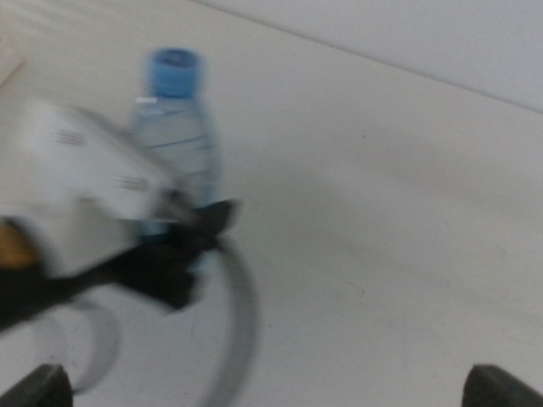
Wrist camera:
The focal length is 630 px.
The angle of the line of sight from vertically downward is 33 degrees.
